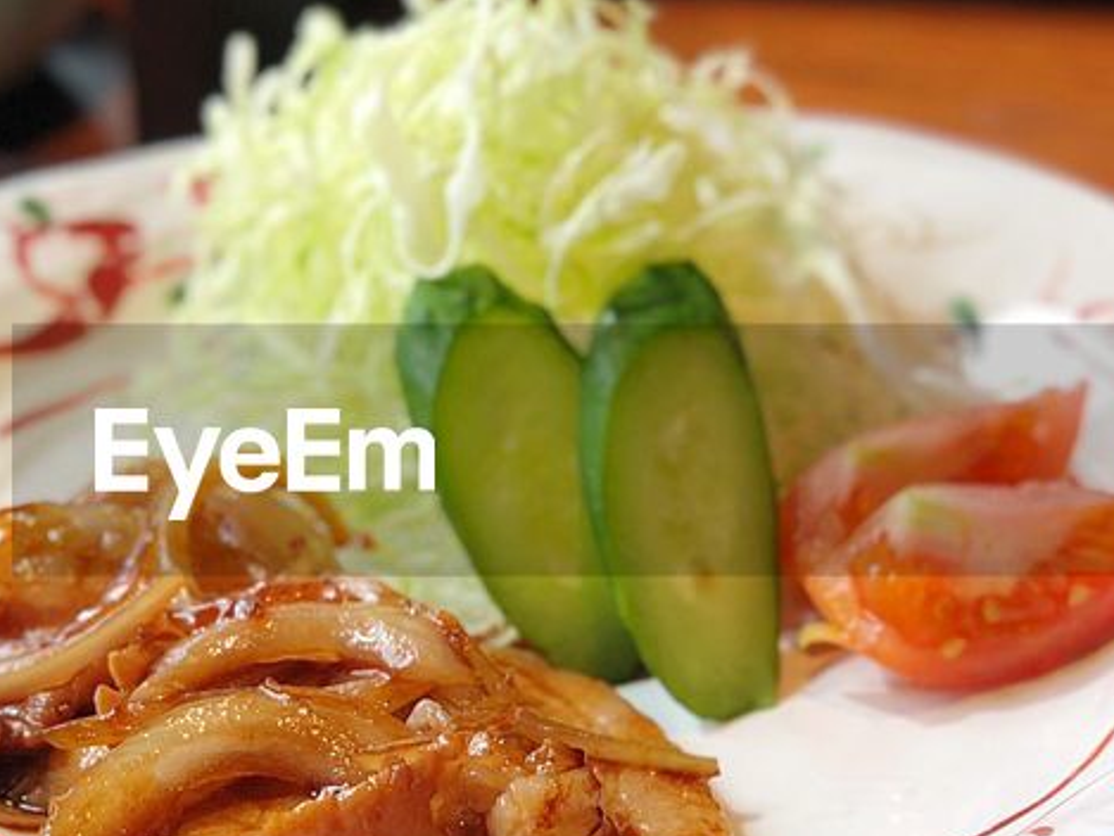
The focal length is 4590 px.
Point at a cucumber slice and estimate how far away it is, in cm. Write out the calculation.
Position in the image: (682, 492)
Opposite edges: (652, 267), (725, 718)
Size in pixels = sqrt((725 - 652)^2 + (718 - 267)^2) = 457 px
Actual size: about 6.1 cm
Distance = focal length * actual size / size in pixels = 4590 * 6.1 / 457 = 61.3 cm
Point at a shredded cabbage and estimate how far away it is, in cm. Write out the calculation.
Position in the image: (509, 195)
Opposite edges: (205, 195), (830, 212)
Size in pixels = sqrt((830 - 205)^2 + (212 - 195)^2) = 625 px
Actual size: about 9.2 cm
Distance = focal length * actual size / size in pixels = 4590 * 9.2 / 625 = 67.6 cm
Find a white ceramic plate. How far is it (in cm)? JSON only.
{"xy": [794, 775], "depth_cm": 58.7}
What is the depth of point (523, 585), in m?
0.622
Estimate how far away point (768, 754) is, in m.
0.593
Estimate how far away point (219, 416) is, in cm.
66.8
